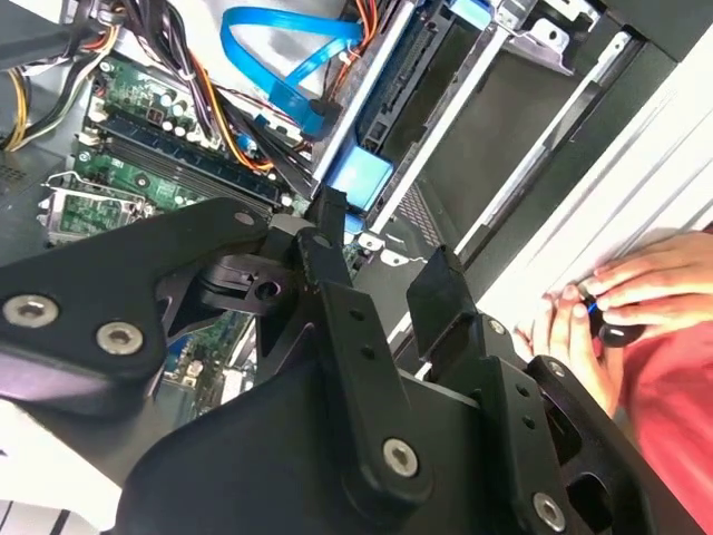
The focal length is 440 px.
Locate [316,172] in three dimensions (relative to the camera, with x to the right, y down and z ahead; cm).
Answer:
(-1.9, -4.6, 22.1)

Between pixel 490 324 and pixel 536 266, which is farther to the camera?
pixel 536 266

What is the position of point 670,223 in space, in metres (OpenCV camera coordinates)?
(0.311, -0.040, 0.431)

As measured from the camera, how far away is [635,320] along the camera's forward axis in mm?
410

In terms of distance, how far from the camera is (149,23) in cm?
22.3

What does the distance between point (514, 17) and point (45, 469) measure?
205 millimetres

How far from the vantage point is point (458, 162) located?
313 mm

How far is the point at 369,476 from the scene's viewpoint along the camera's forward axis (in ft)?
0.197

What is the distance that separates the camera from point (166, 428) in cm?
6.8

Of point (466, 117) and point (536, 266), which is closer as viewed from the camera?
point (466, 117)

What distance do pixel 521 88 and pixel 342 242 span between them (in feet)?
0.641

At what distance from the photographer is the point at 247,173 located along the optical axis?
1.116 feet

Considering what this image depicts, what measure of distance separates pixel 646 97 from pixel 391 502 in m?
0.198

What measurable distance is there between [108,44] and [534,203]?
276mm

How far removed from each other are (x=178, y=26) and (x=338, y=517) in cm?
26.8

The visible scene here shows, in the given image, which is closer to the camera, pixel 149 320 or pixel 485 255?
pixel 149 320

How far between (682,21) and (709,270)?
0.308 metres

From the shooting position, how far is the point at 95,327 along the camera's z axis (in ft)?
0.213

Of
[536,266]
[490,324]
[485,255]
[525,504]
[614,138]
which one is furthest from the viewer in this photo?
[536,266]

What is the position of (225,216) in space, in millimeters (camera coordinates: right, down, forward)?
(-31, -11, 105)

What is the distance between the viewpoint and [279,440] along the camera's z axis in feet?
0.219

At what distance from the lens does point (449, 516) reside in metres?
0.067

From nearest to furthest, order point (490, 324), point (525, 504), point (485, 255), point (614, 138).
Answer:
point (525, 504) → point (490, 324) → point (614, 138) → point (485, 255)
